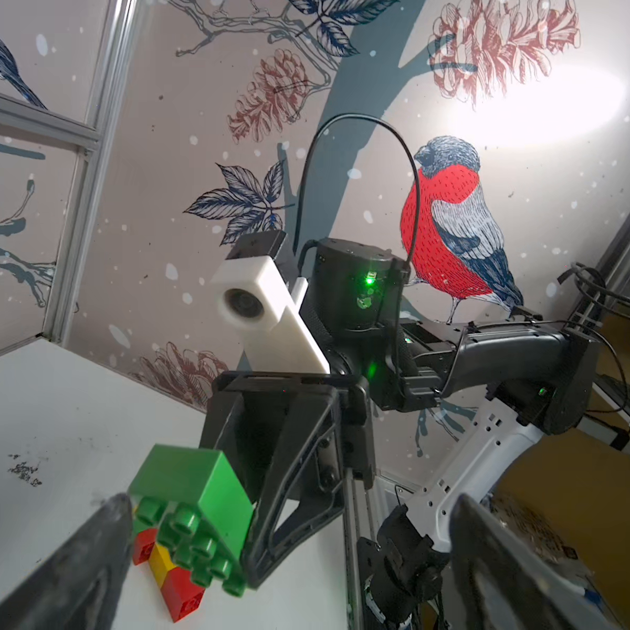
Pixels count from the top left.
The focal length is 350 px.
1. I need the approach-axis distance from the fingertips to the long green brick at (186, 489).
1.9 cm
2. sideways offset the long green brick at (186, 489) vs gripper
3.4 cm to the left
